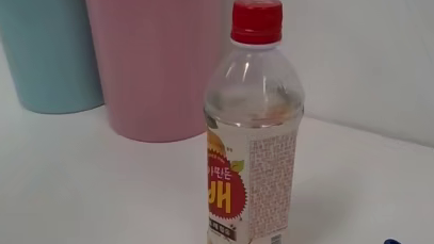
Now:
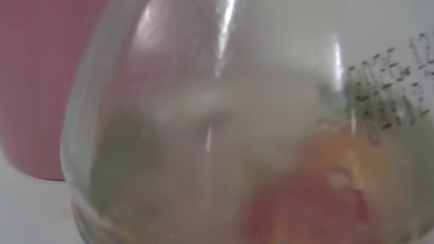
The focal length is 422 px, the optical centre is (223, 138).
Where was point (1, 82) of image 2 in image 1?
[123, 81]
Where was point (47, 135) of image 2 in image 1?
[143, 113]
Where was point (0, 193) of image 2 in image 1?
[111, 145]
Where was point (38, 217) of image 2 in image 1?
[135, 158]
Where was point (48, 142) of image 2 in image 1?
[142, 117]
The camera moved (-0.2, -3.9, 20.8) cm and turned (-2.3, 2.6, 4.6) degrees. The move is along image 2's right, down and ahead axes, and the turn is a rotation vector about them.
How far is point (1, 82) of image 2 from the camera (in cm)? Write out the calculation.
In image 1: (123, 81)
Lens distortion: small
With the camera's turn undone = (123, 81) rotated by (2.3, -2.6, -4.6) degrees = (97, 72)
Parallax in x = 97 - 1 = 96 px
Pixels from centre = 97 - 223 = -126 px
Depth = (focal length * move right - pixels from centre * move ahead) / parallax = (422 * (-0.2) - (-126) * 20.8) / 96 = (-84.4 - (-2620.8)) / 96 = 2536.4 / 96 = 26.4 cm
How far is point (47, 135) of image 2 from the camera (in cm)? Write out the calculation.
In image 1: (143, 113)
Lens distortion: small
With the camera's turn undone = (143, 113) rotated by (2.3, -2.6, -4.6) degrees = (120, 103)
Parallax in x = 120 - 47 = 73 px
Pixels from centre = 120 - 223 = -103 px
Depth = (focal length * move right - pixels from centre * move ahead) / parallax = (422 * (-0.2) - (-103) * 20.8) / 73 = (-84.4 - (-2142.4)) / 73 = 2058 / 73 = 28.2 cm
